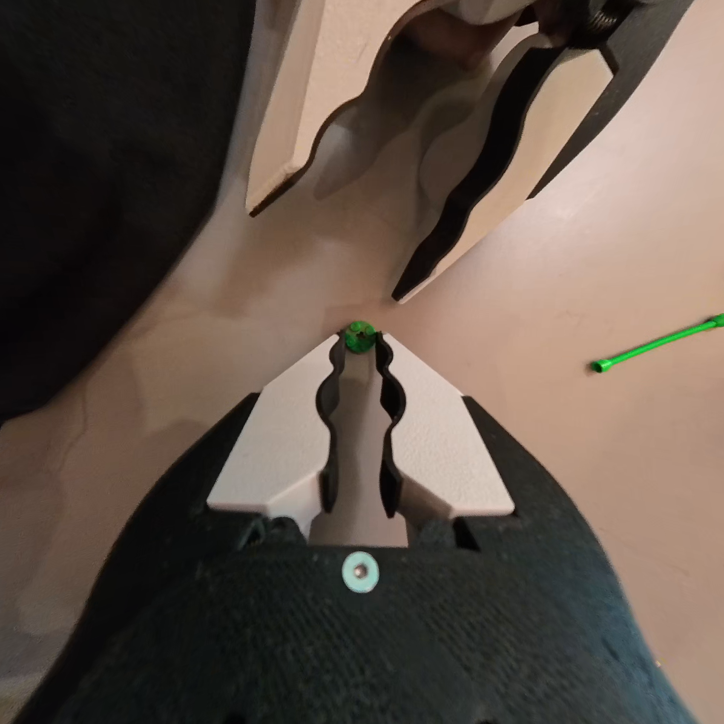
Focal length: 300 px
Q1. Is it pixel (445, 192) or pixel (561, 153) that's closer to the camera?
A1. pixel (561, 153)

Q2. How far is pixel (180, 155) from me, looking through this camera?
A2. roughly 5.5 in

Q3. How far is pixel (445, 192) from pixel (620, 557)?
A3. roughly 8.2 in

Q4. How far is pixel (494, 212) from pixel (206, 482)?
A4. roughly 5.2 in

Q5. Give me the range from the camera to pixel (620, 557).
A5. roughly 6.4 in

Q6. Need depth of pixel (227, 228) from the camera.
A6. roughly 6.3 in

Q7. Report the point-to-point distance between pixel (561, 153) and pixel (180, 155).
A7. roughly 6.3 in

